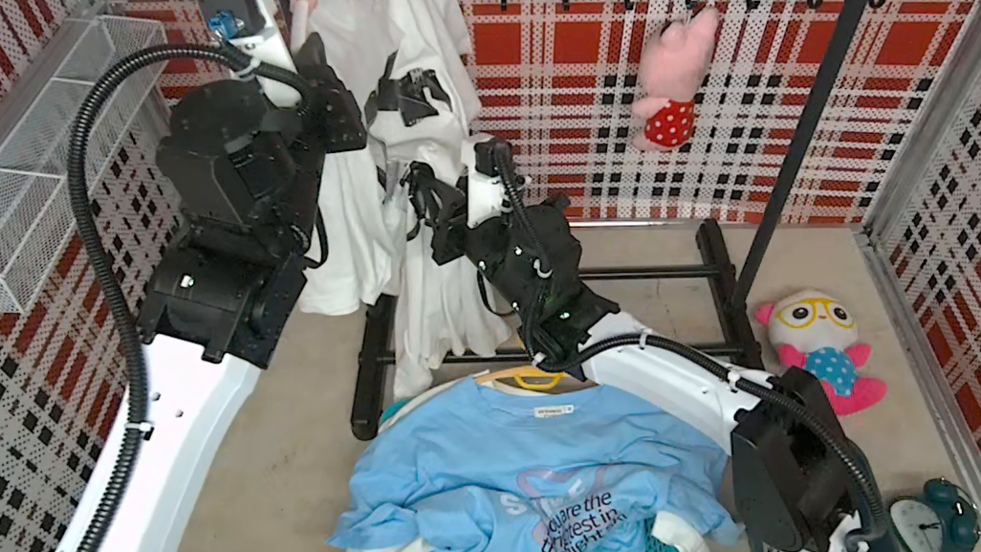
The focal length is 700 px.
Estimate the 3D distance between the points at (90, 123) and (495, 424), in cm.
55.1
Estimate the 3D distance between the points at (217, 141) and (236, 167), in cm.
1.9
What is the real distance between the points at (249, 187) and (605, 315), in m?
0.36
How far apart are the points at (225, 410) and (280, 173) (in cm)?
15.4
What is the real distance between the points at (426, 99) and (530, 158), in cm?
39.5
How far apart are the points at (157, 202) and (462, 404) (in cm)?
62.8
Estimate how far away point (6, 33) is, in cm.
78.1
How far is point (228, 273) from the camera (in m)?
0.45
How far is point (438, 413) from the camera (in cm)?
87.6
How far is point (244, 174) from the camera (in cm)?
42.5
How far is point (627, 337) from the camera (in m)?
0.66
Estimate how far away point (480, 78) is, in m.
1.06
